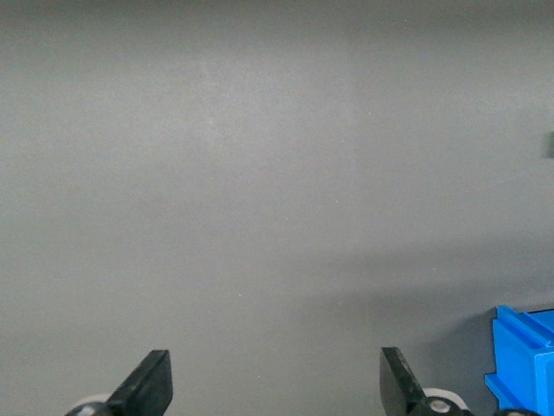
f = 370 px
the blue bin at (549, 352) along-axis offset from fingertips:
27.2 cm
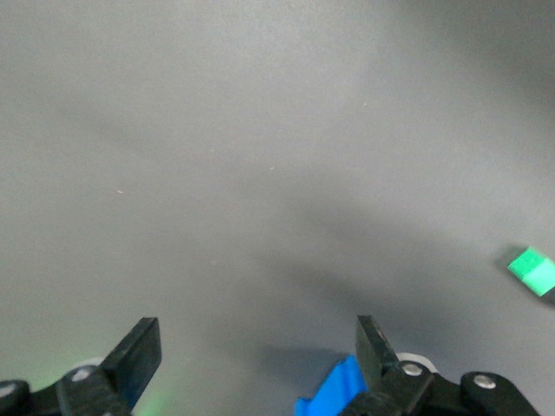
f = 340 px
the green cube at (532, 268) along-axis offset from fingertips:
23.7 cm
